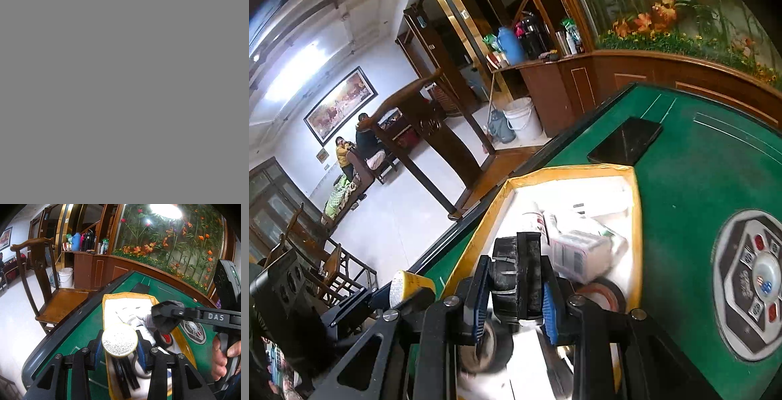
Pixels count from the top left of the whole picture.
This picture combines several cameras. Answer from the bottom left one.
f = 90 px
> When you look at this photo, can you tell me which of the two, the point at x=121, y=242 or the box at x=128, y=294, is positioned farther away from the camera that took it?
It's the point at x=121, y=242.
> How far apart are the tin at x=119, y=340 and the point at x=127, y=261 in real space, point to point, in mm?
Roughly 1327 millimetres.
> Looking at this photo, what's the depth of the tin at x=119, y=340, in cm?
Close to 9.4 centimetres.
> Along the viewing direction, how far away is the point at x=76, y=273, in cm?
About 146.2 centimetres.
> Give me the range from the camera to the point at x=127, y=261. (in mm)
It's roughly 1210 millimetres from the lens.
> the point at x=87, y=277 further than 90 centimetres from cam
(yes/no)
yes
